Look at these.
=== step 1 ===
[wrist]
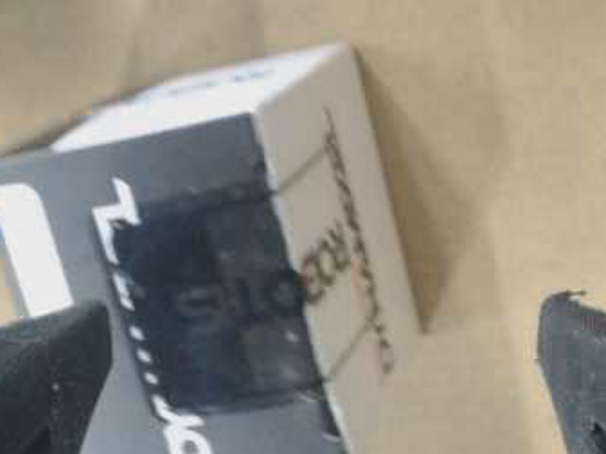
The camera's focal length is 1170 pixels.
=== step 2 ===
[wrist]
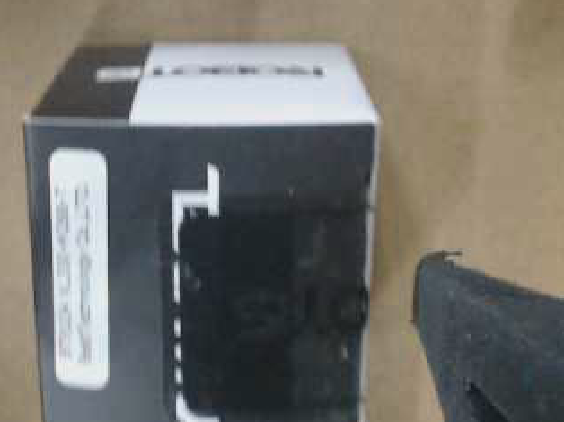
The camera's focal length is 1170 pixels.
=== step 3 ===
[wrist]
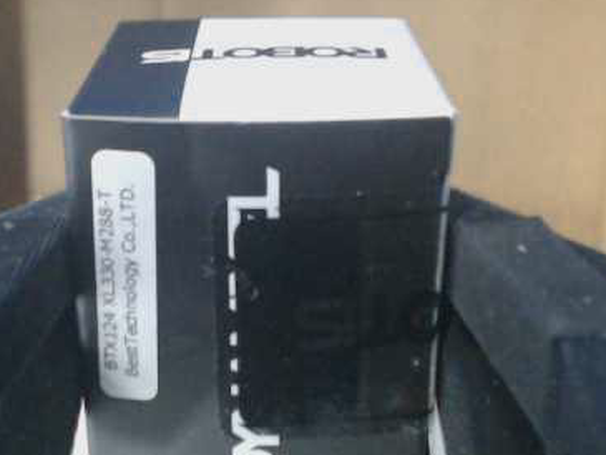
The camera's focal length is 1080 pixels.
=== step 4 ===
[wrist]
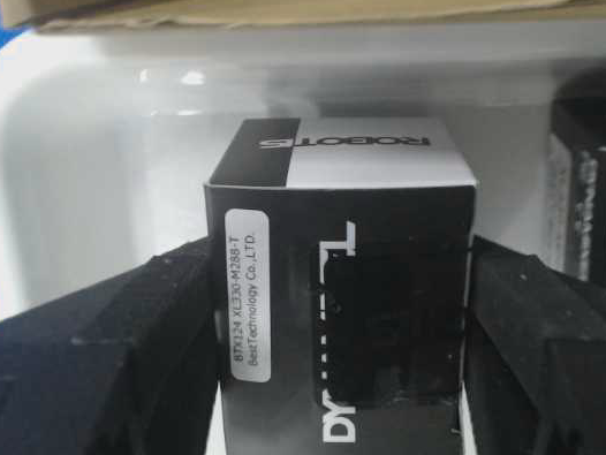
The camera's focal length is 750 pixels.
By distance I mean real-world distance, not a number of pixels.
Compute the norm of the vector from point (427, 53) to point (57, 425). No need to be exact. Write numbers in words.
Ten centimetres.
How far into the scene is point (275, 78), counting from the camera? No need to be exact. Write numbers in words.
Eighteen centimetres.
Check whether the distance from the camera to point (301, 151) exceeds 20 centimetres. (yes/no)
No.
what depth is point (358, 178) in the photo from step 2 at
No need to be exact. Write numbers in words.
Sixteen centimetres.
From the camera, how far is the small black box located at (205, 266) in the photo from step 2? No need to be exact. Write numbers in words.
Sixteen centimetres.
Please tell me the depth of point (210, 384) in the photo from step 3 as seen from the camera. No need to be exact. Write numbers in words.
Fourteen centimetres.
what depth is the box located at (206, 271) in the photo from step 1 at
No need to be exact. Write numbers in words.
Seventeen centimetres.
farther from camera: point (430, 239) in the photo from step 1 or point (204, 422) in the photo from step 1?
Point (430, 239) in the photo from step 1.
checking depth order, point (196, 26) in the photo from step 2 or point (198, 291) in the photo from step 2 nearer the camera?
Point (198, 291) in the photo from step 2.
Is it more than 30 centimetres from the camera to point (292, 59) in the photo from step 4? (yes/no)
No.
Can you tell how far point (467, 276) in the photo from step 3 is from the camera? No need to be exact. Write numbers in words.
Thirteen centimetres.
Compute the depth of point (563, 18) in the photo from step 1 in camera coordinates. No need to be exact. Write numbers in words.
Nineteen centimetres.
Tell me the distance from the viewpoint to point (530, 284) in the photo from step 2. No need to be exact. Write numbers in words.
Twenty-two centimetres.
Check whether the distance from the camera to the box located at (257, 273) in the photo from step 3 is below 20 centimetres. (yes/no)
Yes.
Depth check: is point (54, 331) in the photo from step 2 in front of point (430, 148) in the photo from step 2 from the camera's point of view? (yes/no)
Yes.
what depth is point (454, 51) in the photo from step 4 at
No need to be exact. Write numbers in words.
Fourteen centimetres.
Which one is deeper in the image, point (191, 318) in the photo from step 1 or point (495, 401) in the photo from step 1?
Point (495, 401) in the photo from step 1.
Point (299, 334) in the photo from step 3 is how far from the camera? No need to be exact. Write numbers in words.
Fourteen centimetres.
